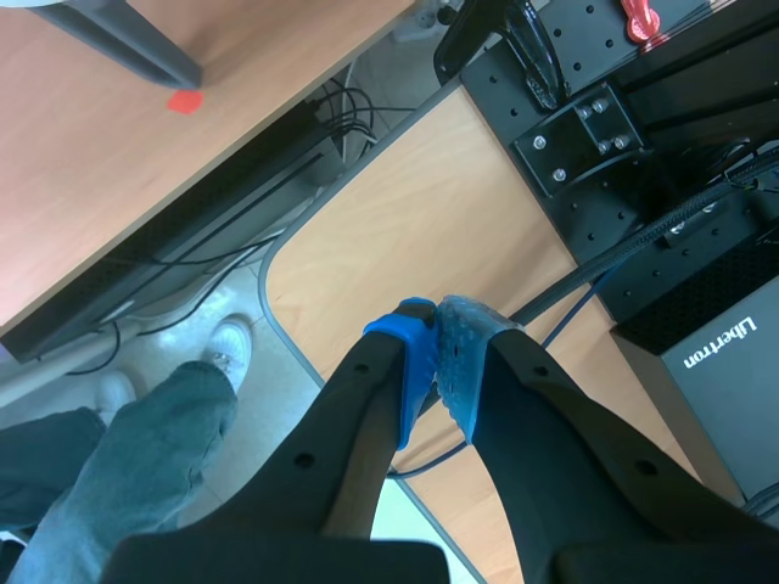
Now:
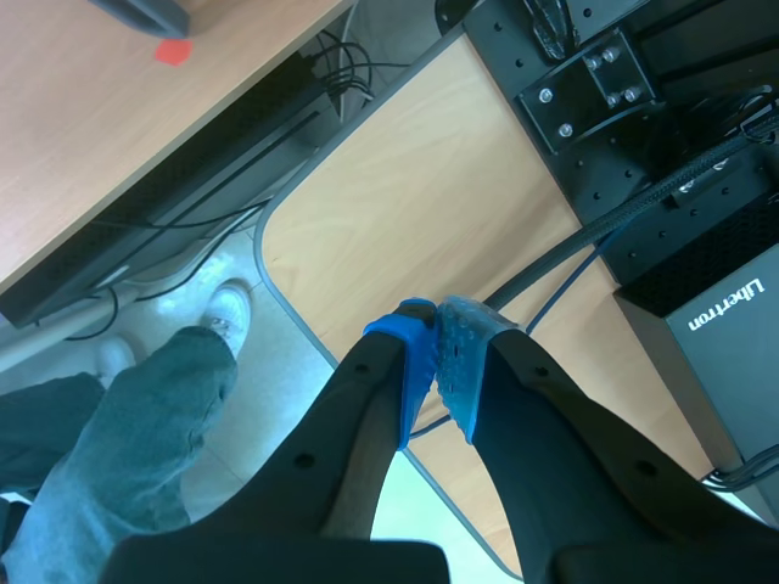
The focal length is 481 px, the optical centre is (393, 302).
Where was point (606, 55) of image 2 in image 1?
[596, 106]
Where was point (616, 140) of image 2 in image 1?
[608, 184]
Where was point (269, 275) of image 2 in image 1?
[272, 312]
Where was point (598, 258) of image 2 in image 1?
[594, 296]
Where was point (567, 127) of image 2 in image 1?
[561, 171]
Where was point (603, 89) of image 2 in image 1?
[594, 137]
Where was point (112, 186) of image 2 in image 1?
[123, 227]
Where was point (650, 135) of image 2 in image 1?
[641, 179]
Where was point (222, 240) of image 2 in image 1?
[225, 275]
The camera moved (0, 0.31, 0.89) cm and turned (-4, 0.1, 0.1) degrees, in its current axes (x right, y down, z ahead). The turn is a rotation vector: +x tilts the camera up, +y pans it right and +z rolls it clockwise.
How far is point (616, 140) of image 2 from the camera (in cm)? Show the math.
Match in image 1: (608, 184)
Lens distortion: small
Corrected for the turn = (608, 184) rotated by (4, -0.1, -0.1) degrees = (611, 147)
Shift in y = 147 - 140 = 7 px, too small to triangulate
Depth by eye ≈ 36.9 cm
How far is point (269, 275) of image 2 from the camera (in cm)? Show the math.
Match in image 1: (272, 312)
Lens distortion: small
Corrected for the turn = (272, 312) rotated by (4, -0.1, -0.1) degrees = (271, 279)
Shift in y = 279 - 275 = 4 px, too small to triangulate
Depth by eye ≈ 39.4 cm
